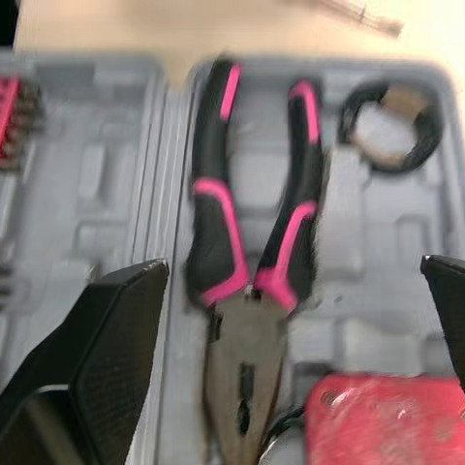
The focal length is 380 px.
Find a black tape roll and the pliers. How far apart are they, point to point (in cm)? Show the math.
Black tape roll: pixel (427, 121), depth ≈ 17.1 cm
Pliers: pixel (247, 326), depth ≈ 14.4 cm
Gap in the image plane ≈ 11.7 cm
Depth gap = 17.1 - 14.4 = 2.7 cm
Distance = sqrt(gap in the image plane^2 + depth gap^2) = sqrt(11.7^2 + 2.7^2) = 12.0 cm
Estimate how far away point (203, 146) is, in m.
0.158
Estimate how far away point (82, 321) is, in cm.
6.4
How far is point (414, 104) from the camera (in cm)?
17.3
